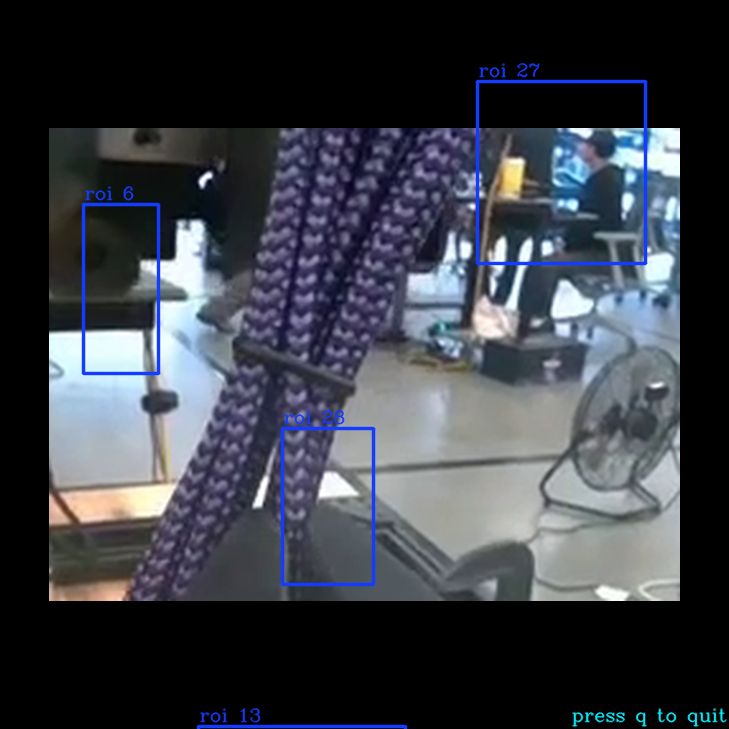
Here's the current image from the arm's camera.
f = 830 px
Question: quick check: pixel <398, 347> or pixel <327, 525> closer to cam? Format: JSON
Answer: {"estimate": "pixel <327, 525>"}

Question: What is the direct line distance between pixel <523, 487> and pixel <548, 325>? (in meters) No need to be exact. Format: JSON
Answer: {"estimate_m": 1.9}

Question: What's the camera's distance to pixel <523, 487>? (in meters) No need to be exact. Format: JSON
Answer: {"estimate_m": 3.3}

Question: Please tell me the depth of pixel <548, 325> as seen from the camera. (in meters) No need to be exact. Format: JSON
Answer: {"estimate_m": 5.0}

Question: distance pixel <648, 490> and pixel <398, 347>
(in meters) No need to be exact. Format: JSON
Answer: {"estimate_m": 2.1}

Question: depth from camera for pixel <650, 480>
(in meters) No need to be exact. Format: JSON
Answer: {"estimate_m": 3.5}

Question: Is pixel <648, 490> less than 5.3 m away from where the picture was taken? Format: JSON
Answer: {"estimate": true}

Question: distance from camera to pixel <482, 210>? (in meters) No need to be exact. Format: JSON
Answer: {"estimate_m": 4.8}

